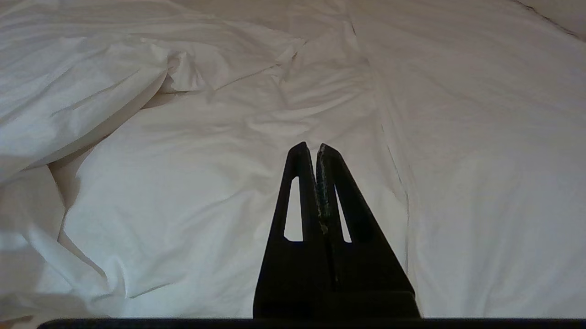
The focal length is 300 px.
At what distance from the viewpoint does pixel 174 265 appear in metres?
0.357

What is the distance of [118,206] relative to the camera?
1.207ft

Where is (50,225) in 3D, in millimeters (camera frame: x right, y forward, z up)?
(-293, 347, -70)

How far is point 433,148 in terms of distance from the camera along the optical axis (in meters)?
0.389

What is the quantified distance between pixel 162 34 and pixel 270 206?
1.513 feet

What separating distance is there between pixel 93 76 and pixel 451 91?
1.674ft

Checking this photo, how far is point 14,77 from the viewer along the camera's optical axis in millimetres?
389

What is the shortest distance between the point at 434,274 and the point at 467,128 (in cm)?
19.9

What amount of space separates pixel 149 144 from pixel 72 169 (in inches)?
4.23

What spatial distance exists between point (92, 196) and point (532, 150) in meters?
0.551

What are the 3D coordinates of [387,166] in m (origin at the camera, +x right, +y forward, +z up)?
(0.123, 0.390, 0.000)

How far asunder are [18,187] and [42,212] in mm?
38

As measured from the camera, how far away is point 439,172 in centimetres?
37.0

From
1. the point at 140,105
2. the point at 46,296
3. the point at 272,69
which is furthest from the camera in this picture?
the point at 272,69

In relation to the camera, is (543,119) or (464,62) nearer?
(543,119)

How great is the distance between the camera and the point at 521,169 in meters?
0.345

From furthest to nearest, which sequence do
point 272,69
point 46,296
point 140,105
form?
point 272,69, point 140,105, point 46,296

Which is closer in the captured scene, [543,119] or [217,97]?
[543,119]

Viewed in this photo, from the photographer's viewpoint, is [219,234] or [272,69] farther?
[272,69]

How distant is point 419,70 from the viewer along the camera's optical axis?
49.8 centimetres

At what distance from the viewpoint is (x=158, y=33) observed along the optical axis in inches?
23.71

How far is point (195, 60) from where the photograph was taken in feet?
1.673

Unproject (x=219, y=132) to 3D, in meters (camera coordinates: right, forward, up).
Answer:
(-0.110, 0.423, 0.048)
